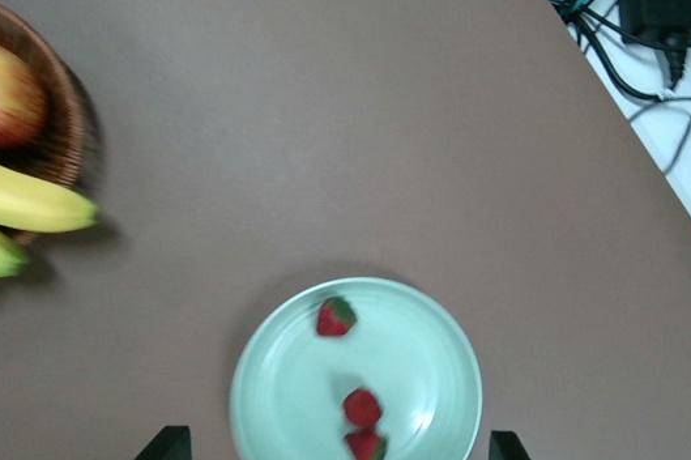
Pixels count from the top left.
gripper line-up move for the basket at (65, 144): left by 22.0 cm and up by 13.5 cm
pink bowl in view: no
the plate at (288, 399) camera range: 41.6 cm
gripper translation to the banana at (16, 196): left by 22.5 cm, up by 9.4 cm and forward by 17.5 cm
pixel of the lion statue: not found
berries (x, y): (335, 318)
